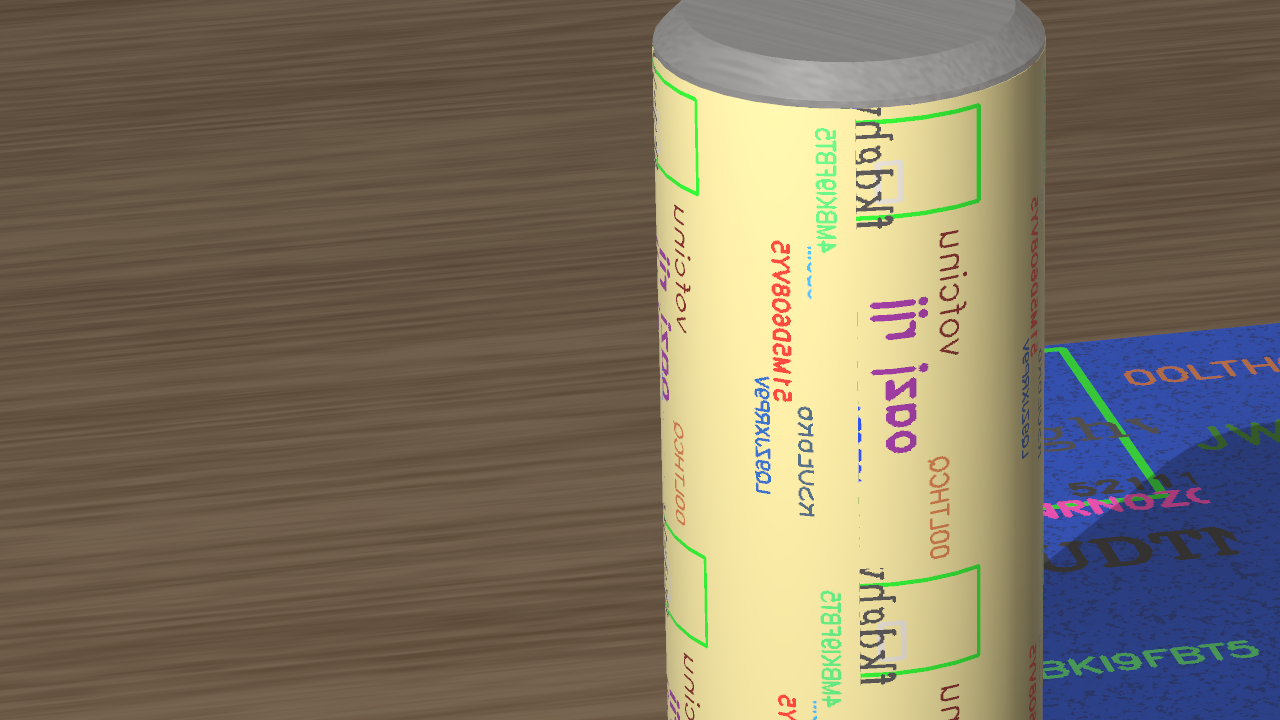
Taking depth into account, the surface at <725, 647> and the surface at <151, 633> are 177.5 cm apart.
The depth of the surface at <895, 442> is 75.9 cm.
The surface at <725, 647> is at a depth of 77.8 cm.
